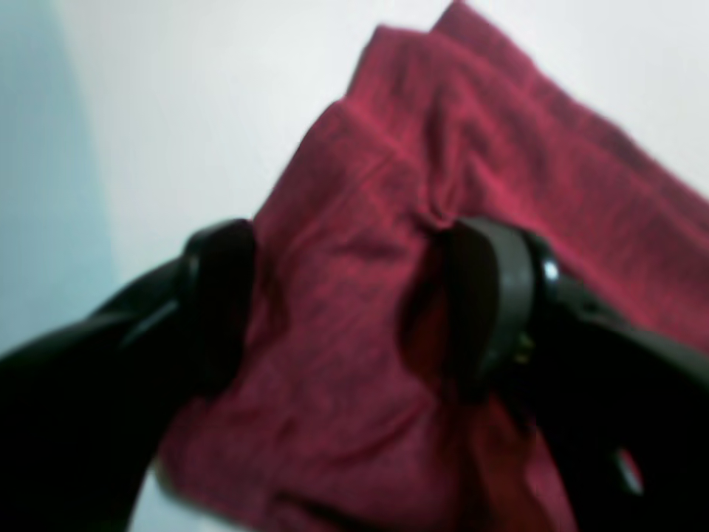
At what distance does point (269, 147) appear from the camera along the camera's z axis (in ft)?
0.401

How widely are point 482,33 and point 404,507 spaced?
0.146m

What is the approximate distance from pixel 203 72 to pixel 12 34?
5.4 centimetres

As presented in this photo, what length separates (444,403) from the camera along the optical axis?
0.351ft

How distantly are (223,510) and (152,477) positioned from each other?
0.020 m

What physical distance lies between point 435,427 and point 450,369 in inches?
0.62

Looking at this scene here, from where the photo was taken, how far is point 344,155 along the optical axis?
0.376 feet

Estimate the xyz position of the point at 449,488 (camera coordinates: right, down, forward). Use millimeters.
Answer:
(25, 58, 103)

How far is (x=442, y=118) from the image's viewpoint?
5.05 inches

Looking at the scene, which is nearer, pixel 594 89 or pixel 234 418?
pixel 234 418

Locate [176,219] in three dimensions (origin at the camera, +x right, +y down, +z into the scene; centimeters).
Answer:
(-5.1, -1.4, 11.6)

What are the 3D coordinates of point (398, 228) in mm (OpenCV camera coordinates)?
(12, -10, 111)

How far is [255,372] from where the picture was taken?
103mm

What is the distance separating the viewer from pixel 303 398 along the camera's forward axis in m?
0.103

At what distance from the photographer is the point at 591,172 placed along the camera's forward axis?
5.34 inches

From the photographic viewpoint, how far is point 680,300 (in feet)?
0.437

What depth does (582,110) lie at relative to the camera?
13.7 cm

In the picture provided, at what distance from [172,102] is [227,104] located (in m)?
0.016

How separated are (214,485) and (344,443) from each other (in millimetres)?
33
